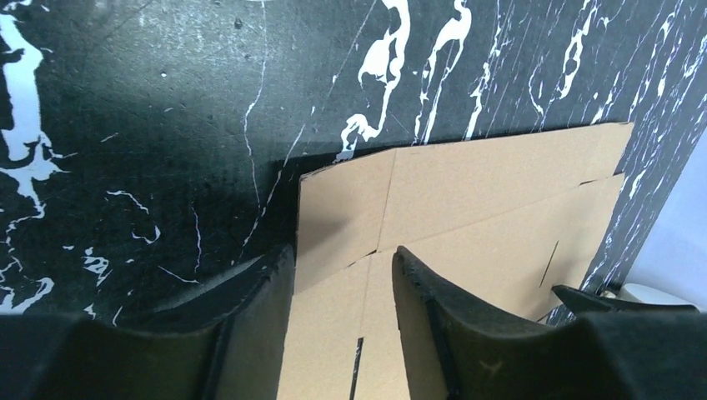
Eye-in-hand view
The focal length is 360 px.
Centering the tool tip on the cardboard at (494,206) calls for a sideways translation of 4 inches to the right.
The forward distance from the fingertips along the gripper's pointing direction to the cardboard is 3 inches.
